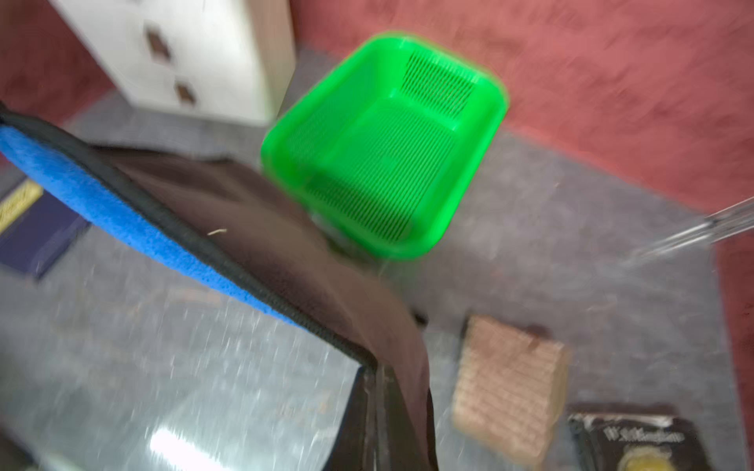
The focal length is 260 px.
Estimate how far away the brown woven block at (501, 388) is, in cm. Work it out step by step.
Real span ≈ 13.4 cm
Endpoints: (459, 373), (561, 411)
Apparent span = √((561 - 459)² + (411 - 373)²) = 109 px
Distance = focal length × real span / apparent span = 260 × 13.4 / 109 = 32.0 cm
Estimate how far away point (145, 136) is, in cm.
45.7
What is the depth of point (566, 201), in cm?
48.8
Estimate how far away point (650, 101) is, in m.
0.45
